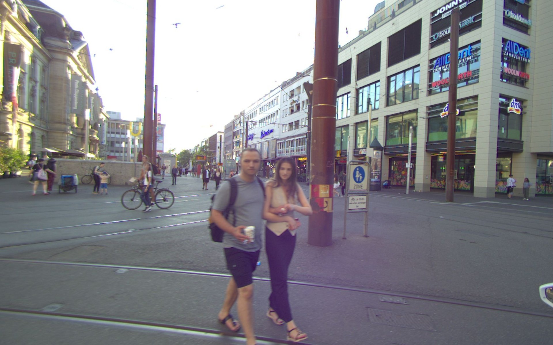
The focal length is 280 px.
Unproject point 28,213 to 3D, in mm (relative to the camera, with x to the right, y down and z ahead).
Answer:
(-7003, 1037, 7941)

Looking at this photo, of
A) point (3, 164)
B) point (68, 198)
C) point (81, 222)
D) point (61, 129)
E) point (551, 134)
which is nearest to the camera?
point (81, 222)

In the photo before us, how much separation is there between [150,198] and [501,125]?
1209 inches

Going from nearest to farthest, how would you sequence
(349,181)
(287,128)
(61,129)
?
1. (349,181)
2. (61,129)
3. (287,128)

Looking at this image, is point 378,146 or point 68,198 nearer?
point 68,198

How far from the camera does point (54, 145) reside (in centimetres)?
3519

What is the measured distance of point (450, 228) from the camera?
325 inches

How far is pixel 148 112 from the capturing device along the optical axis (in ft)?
52.6

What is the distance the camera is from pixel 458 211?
12.6m

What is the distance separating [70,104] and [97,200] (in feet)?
148

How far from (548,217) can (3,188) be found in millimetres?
23857

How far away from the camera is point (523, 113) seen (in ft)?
80.0

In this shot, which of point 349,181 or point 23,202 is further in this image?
point 23,202

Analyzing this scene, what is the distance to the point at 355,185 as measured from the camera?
654cm

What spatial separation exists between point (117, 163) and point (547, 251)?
23.0 meters

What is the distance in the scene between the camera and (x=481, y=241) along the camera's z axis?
6777mm

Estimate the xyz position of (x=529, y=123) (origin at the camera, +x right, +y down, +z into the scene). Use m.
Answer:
(21.65, -4.23, 24.51)

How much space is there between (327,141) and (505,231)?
263 inches

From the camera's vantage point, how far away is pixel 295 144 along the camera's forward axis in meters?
53.0

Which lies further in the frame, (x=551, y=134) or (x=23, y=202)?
(x=551, y=134)

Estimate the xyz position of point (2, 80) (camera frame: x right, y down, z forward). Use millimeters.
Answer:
(-28555, -9390, 29339)

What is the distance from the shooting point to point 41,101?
1662 inches

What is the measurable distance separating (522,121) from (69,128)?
58.8 metres
